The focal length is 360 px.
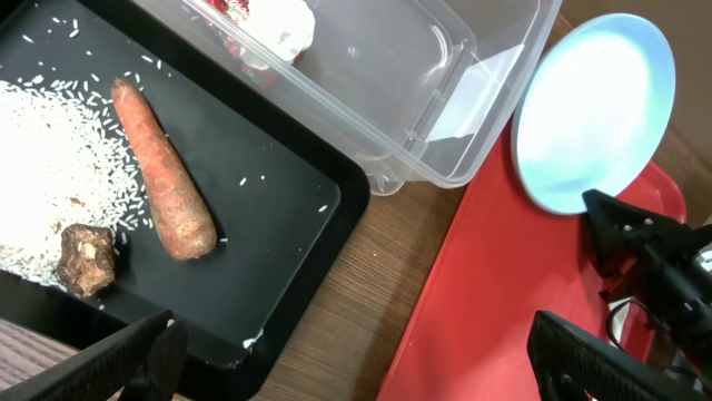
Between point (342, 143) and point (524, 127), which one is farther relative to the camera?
point (524, 127)

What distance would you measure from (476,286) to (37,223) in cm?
34.7

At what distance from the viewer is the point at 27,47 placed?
0.759 ft

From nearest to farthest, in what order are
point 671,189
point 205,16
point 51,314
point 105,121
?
point 205,16 → point 51,314 → point 105,121 → point 671,189

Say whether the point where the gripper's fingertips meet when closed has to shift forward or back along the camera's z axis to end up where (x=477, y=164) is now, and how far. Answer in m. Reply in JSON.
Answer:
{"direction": "forward", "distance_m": 0.130}

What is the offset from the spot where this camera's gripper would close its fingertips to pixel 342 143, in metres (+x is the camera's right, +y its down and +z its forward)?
(-0.009, -0.075, 0.158)

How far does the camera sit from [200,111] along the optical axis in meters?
0.27

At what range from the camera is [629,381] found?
0.06 meters

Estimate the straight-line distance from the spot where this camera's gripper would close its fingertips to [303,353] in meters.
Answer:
0.22

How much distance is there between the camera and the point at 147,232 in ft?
0.82

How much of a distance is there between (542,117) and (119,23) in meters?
0.37

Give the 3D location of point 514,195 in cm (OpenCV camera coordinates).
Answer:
(16.1, -0.6, 36.6)

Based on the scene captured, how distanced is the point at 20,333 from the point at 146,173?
12.5cm

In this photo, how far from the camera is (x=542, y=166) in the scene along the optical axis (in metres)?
0.37

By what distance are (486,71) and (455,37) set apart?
7.4 cm

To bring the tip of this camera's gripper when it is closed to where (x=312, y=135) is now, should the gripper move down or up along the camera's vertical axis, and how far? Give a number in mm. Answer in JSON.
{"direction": "up", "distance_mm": 81}

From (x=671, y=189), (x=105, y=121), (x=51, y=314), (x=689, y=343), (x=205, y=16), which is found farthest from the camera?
(x=671, y=189)

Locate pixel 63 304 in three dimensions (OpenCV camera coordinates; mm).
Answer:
(-185, 65, 226)

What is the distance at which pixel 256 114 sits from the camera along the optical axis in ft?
0.88

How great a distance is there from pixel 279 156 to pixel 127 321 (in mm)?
157

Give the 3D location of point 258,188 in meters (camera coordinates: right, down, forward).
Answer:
(-0.075, -0.010, 0.278)

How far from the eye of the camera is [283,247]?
0.930ft

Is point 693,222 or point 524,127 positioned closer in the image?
point 524,127

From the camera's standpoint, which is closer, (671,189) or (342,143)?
(342,143)

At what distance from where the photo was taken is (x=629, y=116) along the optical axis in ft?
1.28

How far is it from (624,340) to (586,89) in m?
0.29

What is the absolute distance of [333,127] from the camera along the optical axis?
22.8 centimetres
